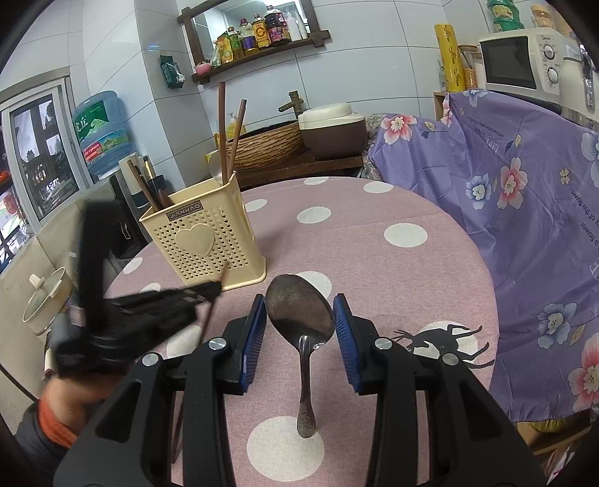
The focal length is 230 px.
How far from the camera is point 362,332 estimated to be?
0.085 metres

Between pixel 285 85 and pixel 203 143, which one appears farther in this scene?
pixel 203 143

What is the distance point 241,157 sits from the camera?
856 mm

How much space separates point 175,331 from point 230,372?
0.083 meters

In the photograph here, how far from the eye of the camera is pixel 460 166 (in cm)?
66.3

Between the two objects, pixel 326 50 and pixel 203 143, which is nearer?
pixel 326 50

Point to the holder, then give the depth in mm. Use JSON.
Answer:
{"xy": [202, 239], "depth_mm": 284}

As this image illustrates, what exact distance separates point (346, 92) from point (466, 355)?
1205 mm

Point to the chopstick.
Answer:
[214,300]

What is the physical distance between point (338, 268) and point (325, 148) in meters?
0.549

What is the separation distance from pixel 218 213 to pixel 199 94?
1235mm

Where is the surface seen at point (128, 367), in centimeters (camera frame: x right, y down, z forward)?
(-10.5, 7.7, 9.6)

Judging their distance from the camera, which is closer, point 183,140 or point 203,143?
point 183,140

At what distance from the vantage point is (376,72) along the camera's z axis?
0.891 meters

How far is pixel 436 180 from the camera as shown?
635 millimetres

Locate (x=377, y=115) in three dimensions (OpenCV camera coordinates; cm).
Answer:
(35.2, -57.5, 89.1)

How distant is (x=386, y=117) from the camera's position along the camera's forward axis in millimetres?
720

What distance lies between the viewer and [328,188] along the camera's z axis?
1.832 feet

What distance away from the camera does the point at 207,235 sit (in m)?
0.281

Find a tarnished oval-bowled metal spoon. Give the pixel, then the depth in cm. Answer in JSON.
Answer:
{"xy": [302, 311], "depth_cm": 10.8}
